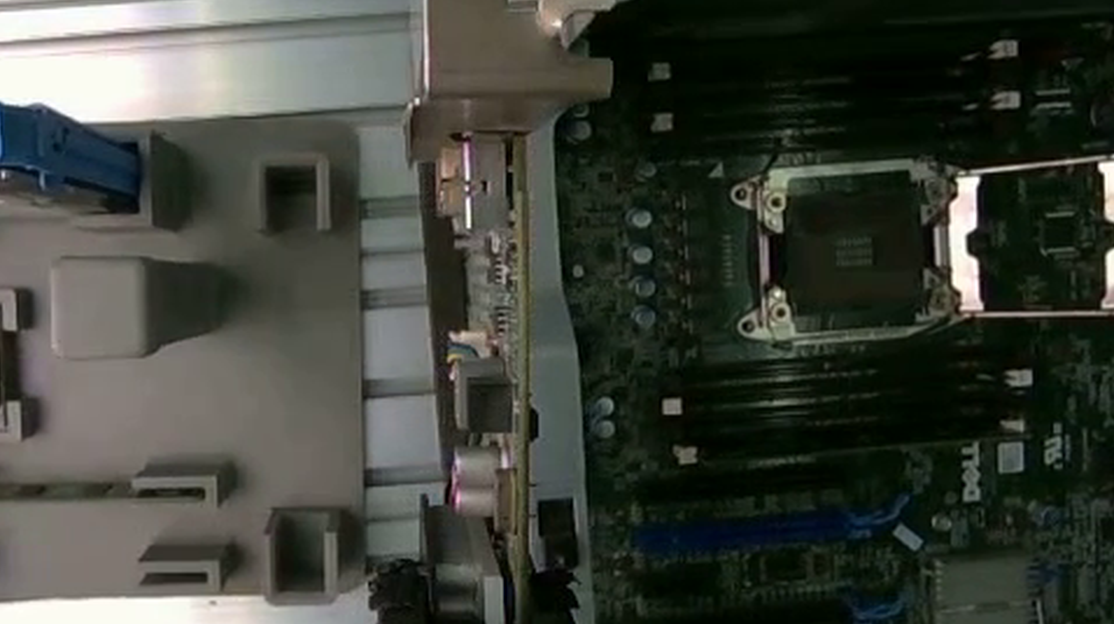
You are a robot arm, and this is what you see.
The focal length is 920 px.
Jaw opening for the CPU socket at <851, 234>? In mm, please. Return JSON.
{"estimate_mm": 82}
